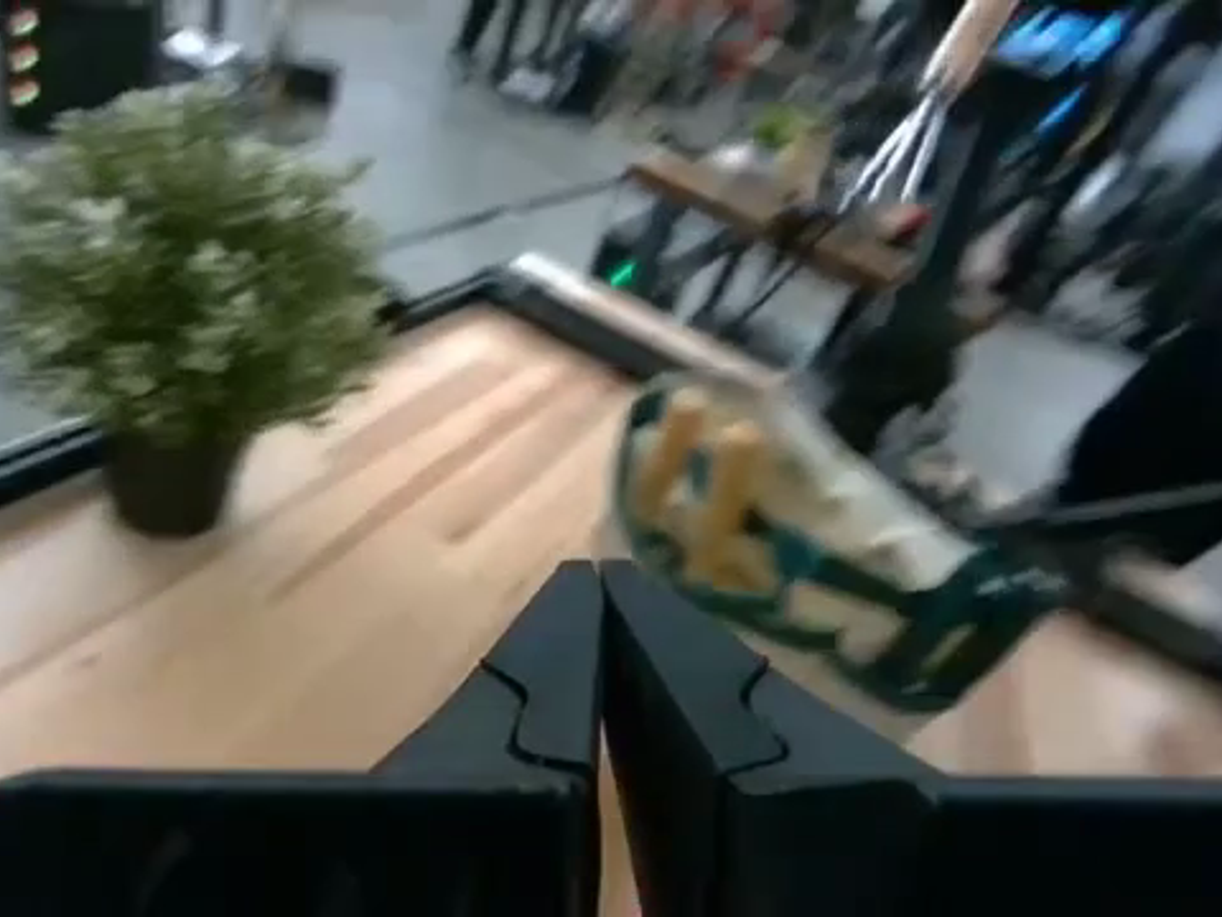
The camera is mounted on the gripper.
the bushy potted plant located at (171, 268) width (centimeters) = 15.6
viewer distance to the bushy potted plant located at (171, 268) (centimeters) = 33.3
